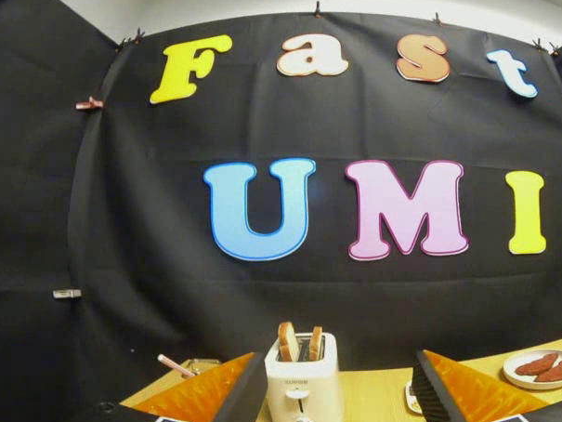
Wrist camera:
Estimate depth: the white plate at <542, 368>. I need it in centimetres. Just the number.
38.6
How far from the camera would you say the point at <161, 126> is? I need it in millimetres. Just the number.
890
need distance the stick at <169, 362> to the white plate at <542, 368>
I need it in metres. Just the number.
0.774
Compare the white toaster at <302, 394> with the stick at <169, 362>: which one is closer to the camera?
white toaster
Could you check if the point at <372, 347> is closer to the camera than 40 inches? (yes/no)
Yes.
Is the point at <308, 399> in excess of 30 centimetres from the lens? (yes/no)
Yes.
